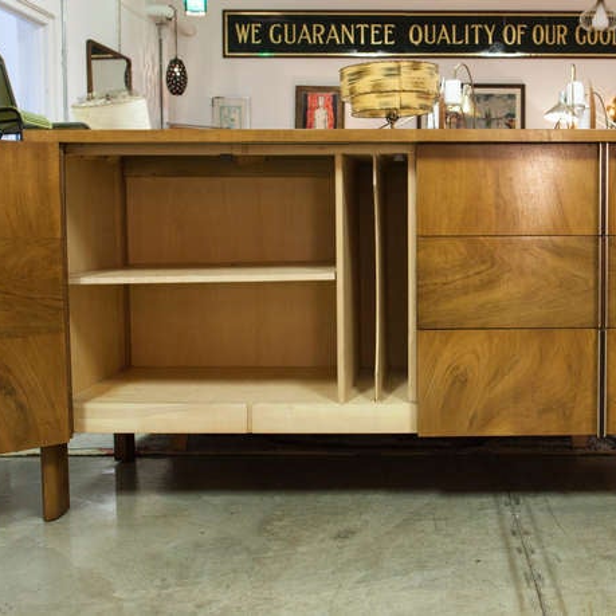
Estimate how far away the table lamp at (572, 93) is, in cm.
333.2
